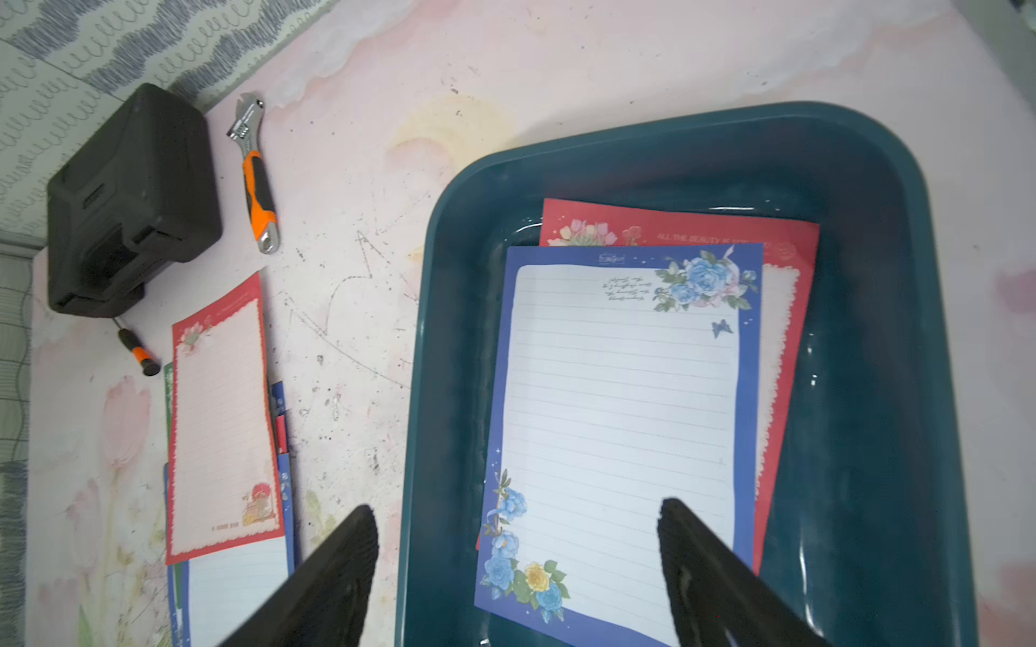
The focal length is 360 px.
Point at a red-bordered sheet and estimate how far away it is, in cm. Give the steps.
Position in the image: (224, 502)
Opposite edges: (202, 309), (225, 548)
Apparent span = √((225 − 202)² + (548 − 309)²) = 240 px
Physical span ≈ 24.5 cm
Distance from the camera = focal length × physical span / apparent span = 360 × 24.5 / 240 = 36.8 cm
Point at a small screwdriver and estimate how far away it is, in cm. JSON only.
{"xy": [127, 338], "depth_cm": 46.1}
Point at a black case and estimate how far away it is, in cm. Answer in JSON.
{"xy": [131, 196], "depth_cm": 39.5}
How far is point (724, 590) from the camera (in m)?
0.067
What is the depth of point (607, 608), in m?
0.228
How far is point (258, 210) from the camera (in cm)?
39.3
